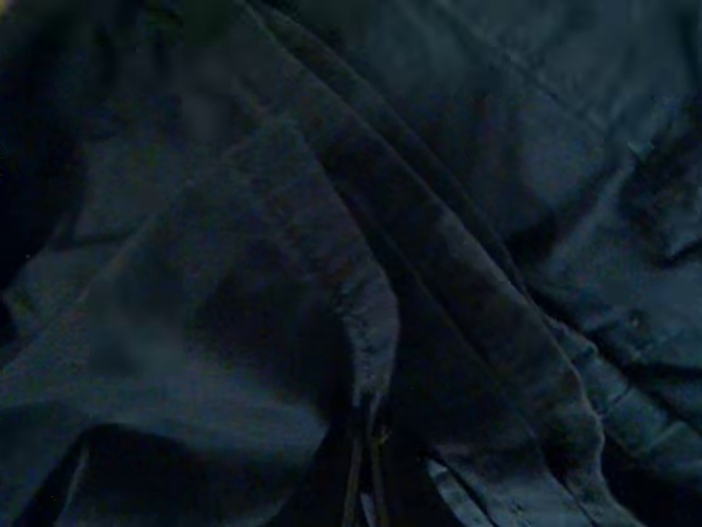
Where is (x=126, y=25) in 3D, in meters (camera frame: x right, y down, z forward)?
(-0.062, -0.066, 0.133)

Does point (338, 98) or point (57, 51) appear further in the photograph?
point (57, 51)

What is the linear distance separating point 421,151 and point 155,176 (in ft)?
0.244

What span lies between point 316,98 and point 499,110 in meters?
0.042

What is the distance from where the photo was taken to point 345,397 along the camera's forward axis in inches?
3.98

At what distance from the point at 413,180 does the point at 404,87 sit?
23mm

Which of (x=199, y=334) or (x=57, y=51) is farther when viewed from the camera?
(x=57, y=51)

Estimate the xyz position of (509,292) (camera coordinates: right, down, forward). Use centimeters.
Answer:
(3.4, 0.6, 10.0)

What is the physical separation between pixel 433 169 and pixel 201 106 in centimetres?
6.4

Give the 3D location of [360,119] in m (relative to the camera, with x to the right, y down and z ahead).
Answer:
(0.002, -0.033, 0.110)

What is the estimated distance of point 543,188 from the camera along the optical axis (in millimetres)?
103

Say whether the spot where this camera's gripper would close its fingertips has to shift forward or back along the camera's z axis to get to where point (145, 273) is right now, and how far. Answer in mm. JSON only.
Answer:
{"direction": "forward", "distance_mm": 22}

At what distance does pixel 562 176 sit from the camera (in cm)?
10.2

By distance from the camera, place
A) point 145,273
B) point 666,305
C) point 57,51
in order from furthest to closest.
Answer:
point 57,51 → point 145,273 → point 666,305

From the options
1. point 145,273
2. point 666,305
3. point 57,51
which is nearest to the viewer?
point 666,305

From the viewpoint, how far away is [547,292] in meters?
0.103

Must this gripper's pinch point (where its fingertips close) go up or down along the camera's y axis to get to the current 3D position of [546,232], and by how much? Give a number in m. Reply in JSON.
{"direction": "up", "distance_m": 0.041}

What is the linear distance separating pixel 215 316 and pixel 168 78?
0.067 m

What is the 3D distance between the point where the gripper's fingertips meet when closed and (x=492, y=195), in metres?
0.058

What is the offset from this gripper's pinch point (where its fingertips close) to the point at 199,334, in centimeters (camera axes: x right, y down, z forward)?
(-3.9, -1.7, 2.0)

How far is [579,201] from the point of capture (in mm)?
100

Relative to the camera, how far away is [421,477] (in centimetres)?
6.5

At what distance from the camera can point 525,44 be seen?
10.2 centimetres

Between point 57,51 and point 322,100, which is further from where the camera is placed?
point 57,51

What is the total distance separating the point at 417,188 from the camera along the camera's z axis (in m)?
0.106

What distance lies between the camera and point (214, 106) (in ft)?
0.407

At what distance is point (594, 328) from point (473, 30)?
0.072m
